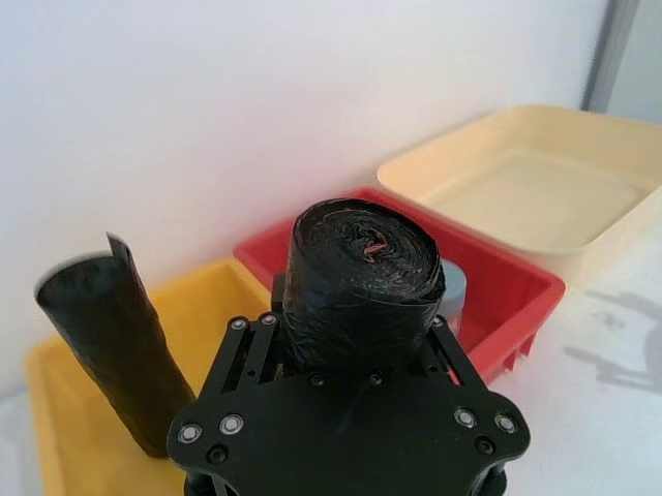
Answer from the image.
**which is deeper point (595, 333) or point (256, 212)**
Point (256, 212), it's more distant.

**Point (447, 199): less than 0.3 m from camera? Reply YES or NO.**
NO

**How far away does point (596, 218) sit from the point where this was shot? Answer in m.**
About 0.504 m.

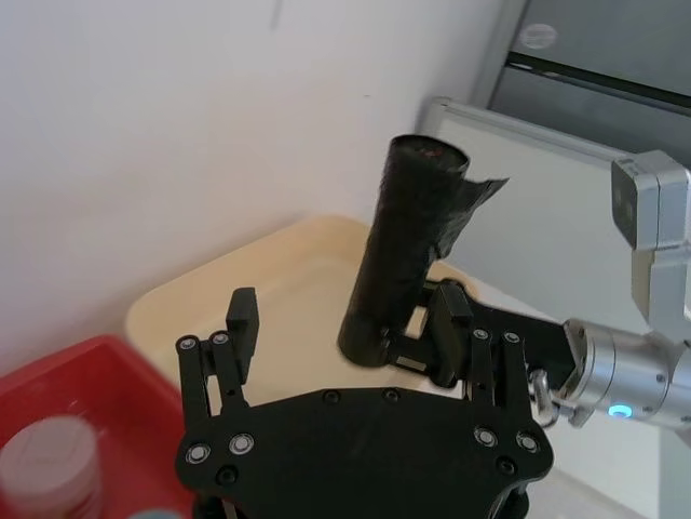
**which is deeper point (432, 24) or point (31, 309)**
Point (432, 24), it's more distant.

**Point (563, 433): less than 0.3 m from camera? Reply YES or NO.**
NO

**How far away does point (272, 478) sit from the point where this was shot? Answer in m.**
About 0.096 m.

